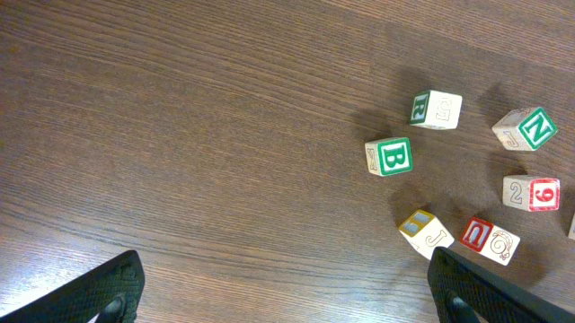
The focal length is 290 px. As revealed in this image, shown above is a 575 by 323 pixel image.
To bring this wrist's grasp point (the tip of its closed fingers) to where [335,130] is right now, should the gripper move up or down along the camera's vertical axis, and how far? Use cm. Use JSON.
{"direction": "up", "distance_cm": 6.4}

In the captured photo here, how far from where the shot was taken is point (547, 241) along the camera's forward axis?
0.308 m

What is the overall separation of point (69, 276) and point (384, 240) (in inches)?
11.94

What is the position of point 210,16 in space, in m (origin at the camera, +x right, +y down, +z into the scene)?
(-0.071, -0.134, 0.265)

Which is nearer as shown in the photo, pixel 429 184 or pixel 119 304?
pixel 119 304

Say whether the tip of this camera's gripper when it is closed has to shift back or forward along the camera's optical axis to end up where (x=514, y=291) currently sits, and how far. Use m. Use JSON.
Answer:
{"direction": "back", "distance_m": 0.027}

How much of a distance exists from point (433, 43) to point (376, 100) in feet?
0.262

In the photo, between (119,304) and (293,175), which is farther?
(293,175)

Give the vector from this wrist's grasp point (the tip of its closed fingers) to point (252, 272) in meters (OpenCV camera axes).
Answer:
(-0.035, 0.074, 0.189)

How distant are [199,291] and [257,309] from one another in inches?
2.37

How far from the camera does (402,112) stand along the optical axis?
28.5cm

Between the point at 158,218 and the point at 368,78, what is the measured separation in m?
0.240

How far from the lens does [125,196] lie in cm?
27.0

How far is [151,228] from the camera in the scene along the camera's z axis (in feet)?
0.897

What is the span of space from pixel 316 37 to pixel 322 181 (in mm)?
137

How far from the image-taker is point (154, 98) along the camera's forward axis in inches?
10.46

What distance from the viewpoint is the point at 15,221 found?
0.263 metres

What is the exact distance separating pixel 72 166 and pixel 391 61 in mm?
314

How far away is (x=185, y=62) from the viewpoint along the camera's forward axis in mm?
266

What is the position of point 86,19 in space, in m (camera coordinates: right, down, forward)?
(-0.180, -0.128, 0.257)

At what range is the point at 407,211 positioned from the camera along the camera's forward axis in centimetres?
29.3

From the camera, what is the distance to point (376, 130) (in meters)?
0.284

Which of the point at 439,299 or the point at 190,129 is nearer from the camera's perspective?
the point at 439,299

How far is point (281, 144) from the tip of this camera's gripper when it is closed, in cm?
19.0

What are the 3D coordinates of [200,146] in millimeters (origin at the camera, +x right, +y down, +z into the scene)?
(-82, -15, 272)
